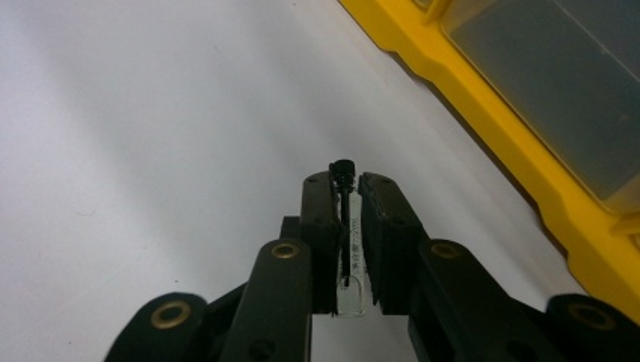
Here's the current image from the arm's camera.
Between the point at (59, 27) and the small black screw at pixel (343, 168), the one that lies farther from the camera is the point at (59, 27).
distance from the small black screw at pixel (343, 168) to the point at (393, 267) is roughly 3.2 centimetres
The difference in camera distance, the point at (172, 245) minus the point at (393, 267), is 6.4 centimetres.
Weighing the point at (408, 219) against the point at (85, 317) for camera distance, the nearer is the point at (408, 219).
The depth of the point at (121, 175) is 14.6 centimetres.
From the point at (278, 267) to the point at (121, 175) it is 11.6 centimetres.
The distance separating the point at (85, 317) and the point at (408, 219) is roughly 13.2 centimetres.
The distance of the point at (172, 245) from the point at (59, 27) is about 12.7 centimetres.
